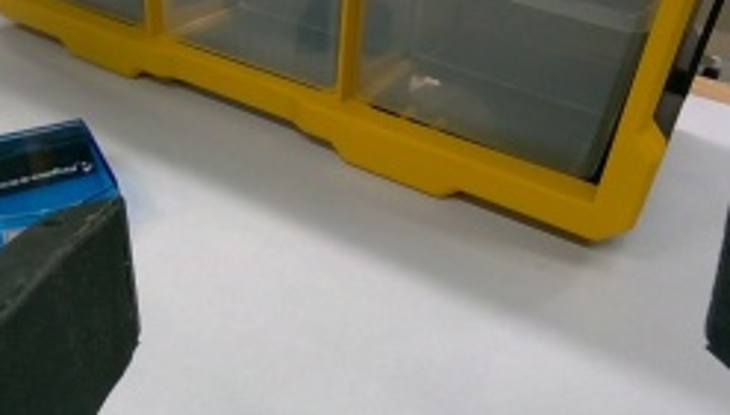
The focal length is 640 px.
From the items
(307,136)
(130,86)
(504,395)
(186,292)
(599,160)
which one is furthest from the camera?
(130,86)

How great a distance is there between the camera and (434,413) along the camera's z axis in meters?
0.188

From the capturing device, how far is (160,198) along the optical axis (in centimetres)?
26.4

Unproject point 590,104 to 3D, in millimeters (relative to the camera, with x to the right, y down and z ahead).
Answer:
(86, -39, 241)

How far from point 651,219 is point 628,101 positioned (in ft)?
0.246

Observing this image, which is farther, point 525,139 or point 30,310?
point 525,139

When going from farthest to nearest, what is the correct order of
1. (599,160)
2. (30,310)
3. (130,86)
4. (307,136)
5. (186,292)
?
(130,86)
(307,136)
(599,160)
(186,292)
(30,310)

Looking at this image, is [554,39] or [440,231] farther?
[440,231]

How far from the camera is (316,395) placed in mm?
190

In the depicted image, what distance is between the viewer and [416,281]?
234mm

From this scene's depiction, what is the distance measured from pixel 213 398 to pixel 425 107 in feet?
0.504

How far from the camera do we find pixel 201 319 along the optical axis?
0.212m

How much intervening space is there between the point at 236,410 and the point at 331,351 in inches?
1.38

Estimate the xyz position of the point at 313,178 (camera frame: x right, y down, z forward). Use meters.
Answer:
(-0.023, -0.013, 0.285)

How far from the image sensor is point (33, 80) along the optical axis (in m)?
0.343

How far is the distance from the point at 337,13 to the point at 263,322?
14.1 centimetres

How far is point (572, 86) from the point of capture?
242mm

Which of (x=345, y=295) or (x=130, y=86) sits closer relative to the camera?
(x=345, y=295)

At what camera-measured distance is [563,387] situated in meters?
0.199

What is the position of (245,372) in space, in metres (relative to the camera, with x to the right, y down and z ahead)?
(-0.036, 0.050, 0.195)

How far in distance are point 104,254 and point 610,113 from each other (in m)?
0.203

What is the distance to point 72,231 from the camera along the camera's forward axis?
0.265ft

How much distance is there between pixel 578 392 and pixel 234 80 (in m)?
0.216
